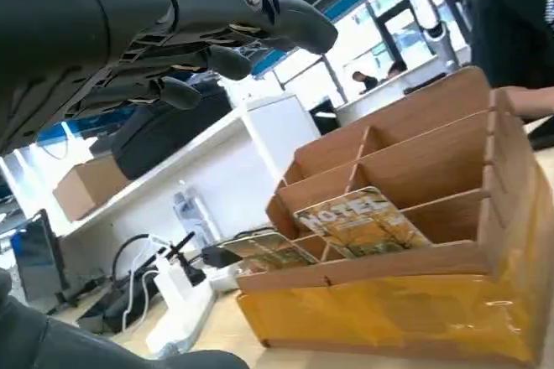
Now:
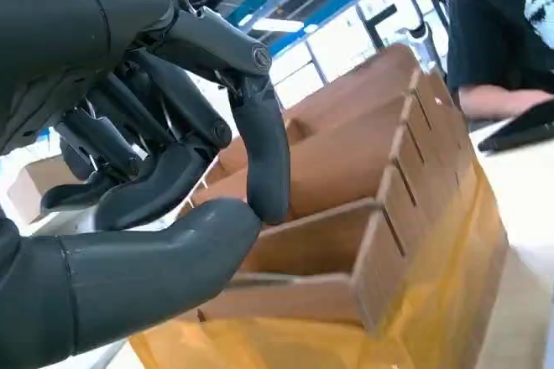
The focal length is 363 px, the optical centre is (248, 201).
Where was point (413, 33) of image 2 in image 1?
[430, 32]
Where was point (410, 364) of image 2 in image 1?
[519, 300]
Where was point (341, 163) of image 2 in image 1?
[425, 162]
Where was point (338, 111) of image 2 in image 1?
[413, 120]
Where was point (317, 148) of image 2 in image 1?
[405, 151]
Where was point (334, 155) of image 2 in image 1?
[420, 156]
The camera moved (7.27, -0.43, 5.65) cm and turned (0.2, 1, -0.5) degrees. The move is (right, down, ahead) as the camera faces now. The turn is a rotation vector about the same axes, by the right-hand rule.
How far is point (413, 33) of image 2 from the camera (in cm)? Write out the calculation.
Same point in image 1: (430, 32)
Lens distortion: small
With the camera's turn undone = (430, 32) rotated by (-0.2, -1, 0.5) degrees = (423, 37)
Parallax in x = 423 − 413 = 10 px
Pixels from centre = 423 − 248 = 175 px
Depth = (focal length × move right − pixels from centre × move ahead) / parallax = (363 × 7.27 − 175 × 5.65) / 10 = (2639.01 − 988.75) / 10 = 1650.26 / 10 = 165.0 cm
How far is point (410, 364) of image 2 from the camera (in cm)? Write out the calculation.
Same point in image 1: (519, 300)
Lens distortion: small
With the camera's turn undone = (519, 300) rotated by (-0.2, -1, 0.5) degrees = (509, 302)
Parallax in x = 509 − 410 = 99 px
Pixels from centre = 509 − 248 = 261 px
Depth = (focal length × move right − pixels from centre × move ahead) / parallax = (363 × 7.27 − 261 × 5.65) / 99 = (2639.01 − 1474.65) / 99 = 1164.36 / 99 = 11.8 cm
